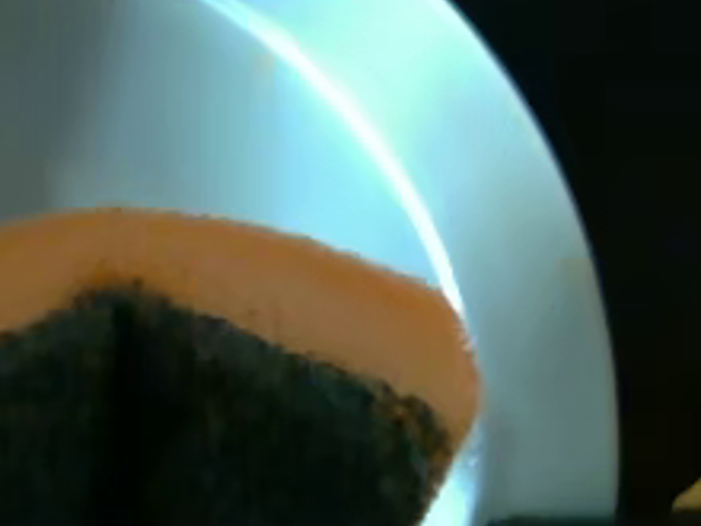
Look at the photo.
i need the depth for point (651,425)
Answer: 0.210 meters.
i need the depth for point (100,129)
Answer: 0.144 meters.
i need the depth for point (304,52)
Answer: 0.157 meters.
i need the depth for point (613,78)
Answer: 0.197 meters.
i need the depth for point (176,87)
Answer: 0.149 meters.
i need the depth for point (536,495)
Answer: 0.178 meters.
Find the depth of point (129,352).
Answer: 0.066 meters.
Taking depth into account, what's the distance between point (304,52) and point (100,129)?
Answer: 0.033 meters.
